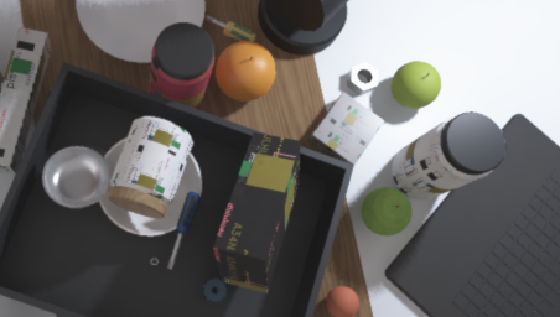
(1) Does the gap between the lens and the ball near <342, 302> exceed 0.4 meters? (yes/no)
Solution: yes
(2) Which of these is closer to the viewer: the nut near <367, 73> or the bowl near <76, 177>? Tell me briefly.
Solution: The bowl, by the look of it.
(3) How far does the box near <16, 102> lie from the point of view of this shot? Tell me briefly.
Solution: 0.739 meters, roughly.
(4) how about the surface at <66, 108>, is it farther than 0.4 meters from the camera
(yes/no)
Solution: yes
